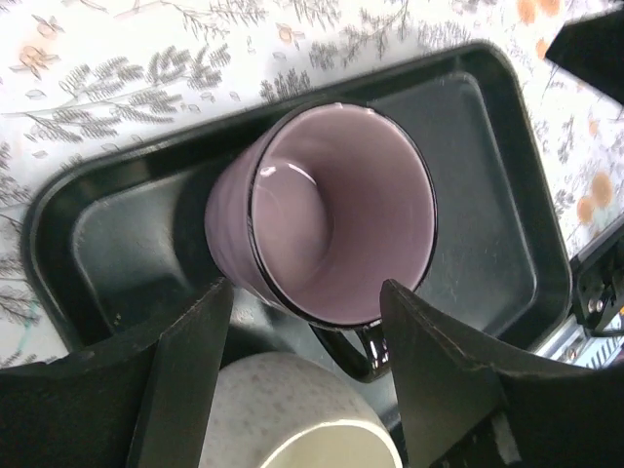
**Question:** Judging from the image, how far is the surface at (414, 244) from the surface at (60, 266)?
**Answer:** 15.9 cm

**Question:** Need depth of the surface at (504, 363) from the camera.
**Answer:** 6.9 cm

**Question:** Compute the norm of the vector from the surface at (504, 363) to the surface at (120, 40).
**Answer:** 21.5 cm

**Question:** Tell me which of the surface at (326, 128) and the surface at (120, 40) sits nearer to the lens.
**Answer:** The surface at (326, 128)

**Question:** Which is the closer of the two, the surface at (358, 262) or the surface at (60, 266)?
**Answer:** The surface at (60, 266)

**Question:** The surface at (414, 244) — depth?
**Answer:** 17.4 cm

**Question:** Could you estimate how far the surface at (87, 60) is from the camera?
**Answer:** 18.1 cm

**Question:** Please determine how far apart the surface at (358, 262) and the surface at (87, 60) are.
**Answer:** 16.6 cm

